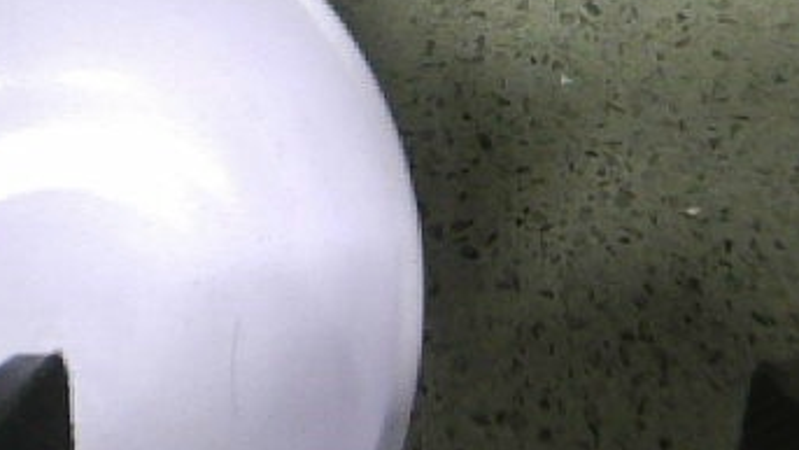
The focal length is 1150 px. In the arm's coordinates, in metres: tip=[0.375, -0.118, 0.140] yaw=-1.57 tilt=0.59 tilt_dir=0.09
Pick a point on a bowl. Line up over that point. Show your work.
Bowl: pixel (10, 99)
Where the gripper would land: (423, 438)
Error right in the picture: about -0.073 m
Error up in the picture: about 0.055 m
Picture right, in the arm's axes = (cos(yaw), sin(yaw)) = (cos(-1.57), sin(-1.57)) = (0.001, -1.000)
Picture up, in the arm's axes = (-sin(yaw), cos(yaw)) = (1.000, 0.001)
Move = error right * picture right + error up * picture up = -0.073 * (0.001, -1.000) + 0.055 * (1.000, 0.001) = (0.055, 0.073) m
Target = tip + move = (0.375, -0.118) + (0.055, 0.073) = (0.430, -0.045) m
Length of the move = sqrt(0.055^2 + 0.073^2) = 0.091 m
Already lined up (within 0.02 m)? 0.091 >= 0.02, so no
